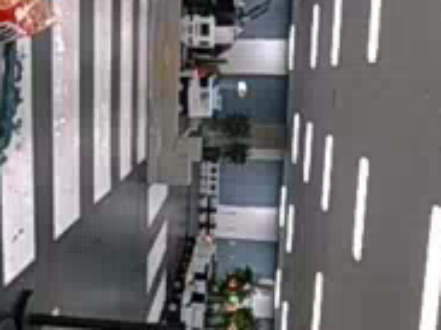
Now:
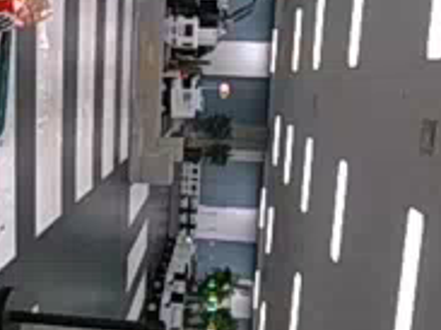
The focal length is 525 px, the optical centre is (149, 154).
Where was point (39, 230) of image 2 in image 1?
[58, 232]
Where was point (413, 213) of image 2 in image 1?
[437, 211]
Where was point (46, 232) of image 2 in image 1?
[65, 234]
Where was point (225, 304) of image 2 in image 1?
[246, 304]
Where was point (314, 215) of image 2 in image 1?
[335, 214]
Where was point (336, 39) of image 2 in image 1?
[354, 35]
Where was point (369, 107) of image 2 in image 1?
[390, 103]
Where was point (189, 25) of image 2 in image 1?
[205, 24]
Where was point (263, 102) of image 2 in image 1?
[282, 100]
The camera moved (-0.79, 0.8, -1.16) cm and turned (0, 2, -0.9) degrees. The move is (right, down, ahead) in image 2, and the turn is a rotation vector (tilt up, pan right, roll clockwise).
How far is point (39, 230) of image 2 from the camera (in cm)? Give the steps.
In image 1: (58, 232)
Lens distortion: small
Corrected for the turn = (58, 232) rotated by (0, -2, 0.9) degrees = (38, 231)
Parallax in x = 38 - 39 = -1 px, too small to triangulate
Estimated depth ≈ 338.7 cm
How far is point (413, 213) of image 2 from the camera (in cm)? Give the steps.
In image 1: (437, 211)
Lens distortion: small
Corrected for the turn = (437, 211) rotated by (0, -2, 0.9) degrees = (413, 214)
Parallax in y = 214 - 213 = 1 px, too small to triangulate
Estimated depth ≈ 401.8 cm
